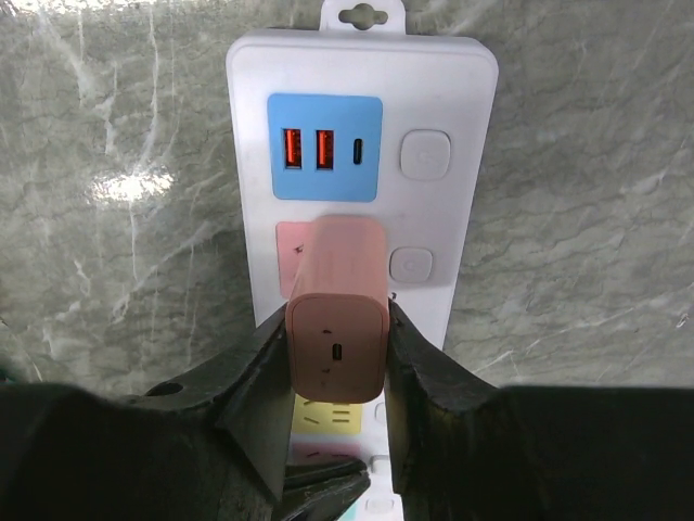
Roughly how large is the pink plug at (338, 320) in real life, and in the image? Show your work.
Real span: about 5.9 cm
Edge pixels: (330, 216), (345, 403)
Apparent span = sqrt((345 - 330)^2 + (403 - 216)^2) = 188 px
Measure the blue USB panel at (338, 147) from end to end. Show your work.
Real span: about 3.3 cm
Edge pixels: (271, 146), (378, 149)
Apparent span = sqrt((378 - 271)^2 + (149 - 146)^2) = 107 px
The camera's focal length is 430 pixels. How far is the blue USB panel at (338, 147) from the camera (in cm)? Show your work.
Distance from the camera = focal length * real span / apparent span = 430 * 3.3 / 107 = 13.3 cm
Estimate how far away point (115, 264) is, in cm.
19.2
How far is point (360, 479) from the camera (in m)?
0.21
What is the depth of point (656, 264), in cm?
19.0
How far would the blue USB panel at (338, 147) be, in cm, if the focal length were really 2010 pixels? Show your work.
Distance from the camera = focal length * real span / apparent span = 2010 * 3.3 / 107 = 62.0 cm
